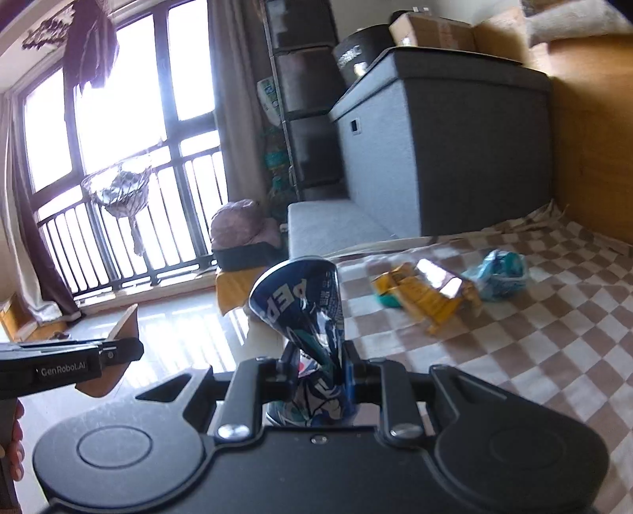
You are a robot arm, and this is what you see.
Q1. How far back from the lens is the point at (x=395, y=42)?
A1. It's roughly 616 mm from the lens.

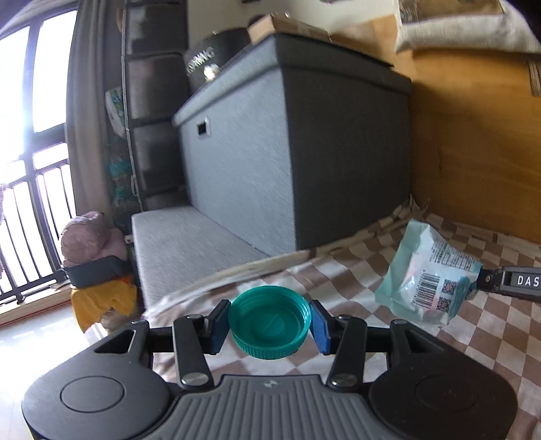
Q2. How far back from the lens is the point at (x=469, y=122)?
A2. It's roughly 345 mm from the lens.

